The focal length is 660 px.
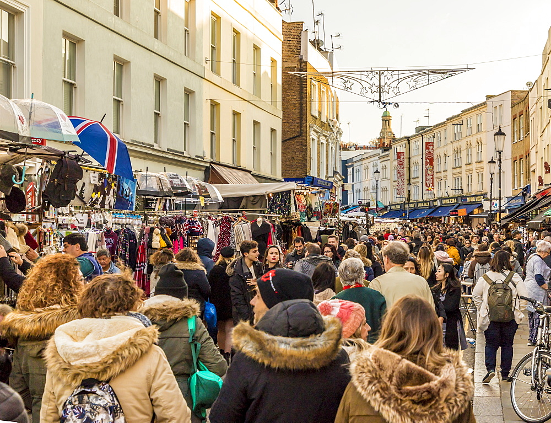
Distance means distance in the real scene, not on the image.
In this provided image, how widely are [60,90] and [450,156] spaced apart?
6162 cm

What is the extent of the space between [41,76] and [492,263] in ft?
31.9

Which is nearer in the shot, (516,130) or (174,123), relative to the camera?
(174,123)

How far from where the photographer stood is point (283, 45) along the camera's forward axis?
116 feet

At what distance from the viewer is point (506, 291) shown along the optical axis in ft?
28.2

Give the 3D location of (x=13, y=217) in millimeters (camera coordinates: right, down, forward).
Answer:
(-3649, 84, 9195)

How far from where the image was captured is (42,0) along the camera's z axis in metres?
13.8

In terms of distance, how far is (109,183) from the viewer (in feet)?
36.9

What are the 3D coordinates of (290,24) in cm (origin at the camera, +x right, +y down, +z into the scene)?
(80, -992, 3506)

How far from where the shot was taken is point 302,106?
34.9 m

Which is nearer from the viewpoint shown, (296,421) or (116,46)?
(296,421)

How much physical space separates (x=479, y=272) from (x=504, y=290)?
352cm

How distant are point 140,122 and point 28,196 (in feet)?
30.6

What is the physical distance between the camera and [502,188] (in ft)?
186

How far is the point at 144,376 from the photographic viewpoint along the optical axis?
11.8 feet

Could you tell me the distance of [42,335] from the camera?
430cm

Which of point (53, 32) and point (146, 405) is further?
point (53, 32)

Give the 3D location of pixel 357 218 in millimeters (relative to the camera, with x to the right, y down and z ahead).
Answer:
(4392, 384, 35438)

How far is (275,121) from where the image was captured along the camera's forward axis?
95.8ft

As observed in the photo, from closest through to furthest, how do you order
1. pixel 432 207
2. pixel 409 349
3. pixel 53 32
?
pixel 409 349 < pixel 53 32 < pixel 432 207

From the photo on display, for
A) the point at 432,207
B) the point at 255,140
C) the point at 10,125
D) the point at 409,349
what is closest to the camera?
the point at 409,349

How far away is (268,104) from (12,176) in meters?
21.0

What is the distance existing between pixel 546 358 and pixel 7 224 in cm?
638
